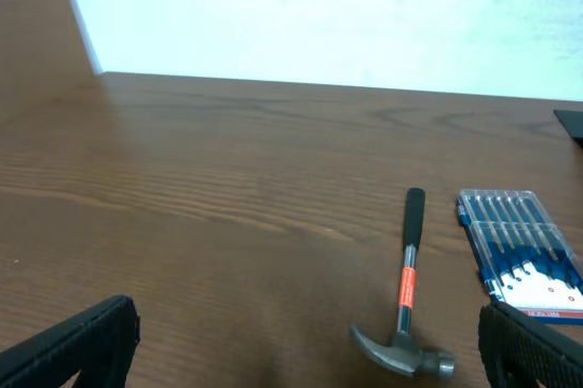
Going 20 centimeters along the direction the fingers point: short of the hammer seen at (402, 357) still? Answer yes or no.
no
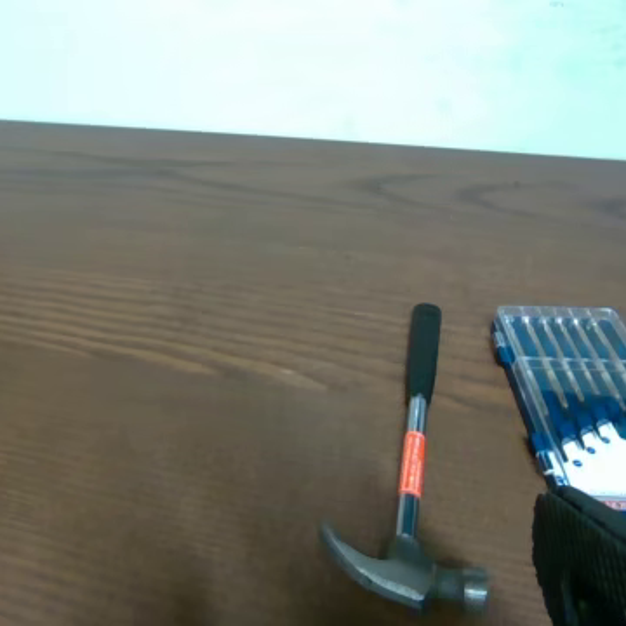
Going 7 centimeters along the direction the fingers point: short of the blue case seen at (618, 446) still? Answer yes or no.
yes
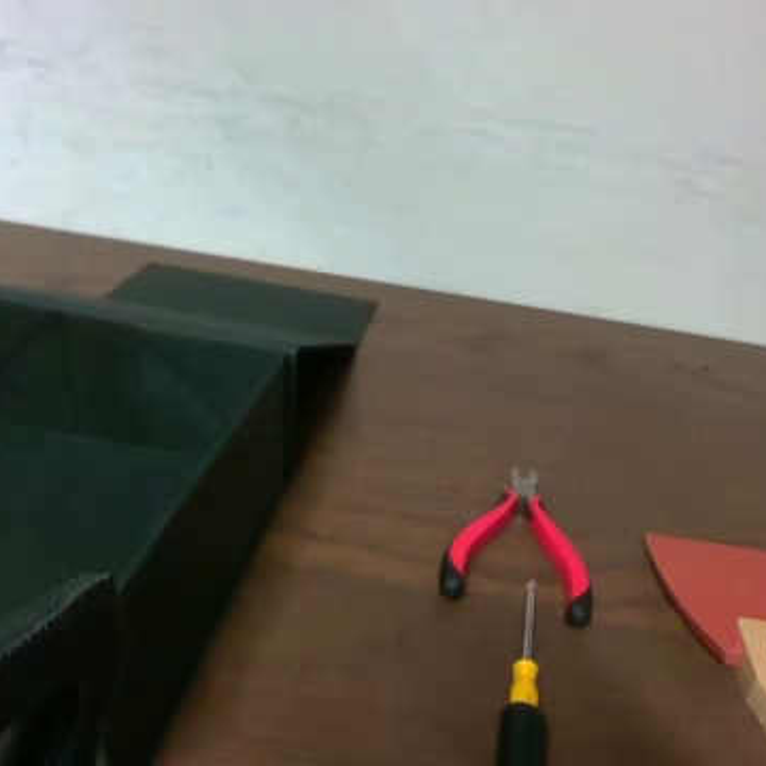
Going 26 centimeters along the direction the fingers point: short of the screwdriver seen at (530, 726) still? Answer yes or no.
no
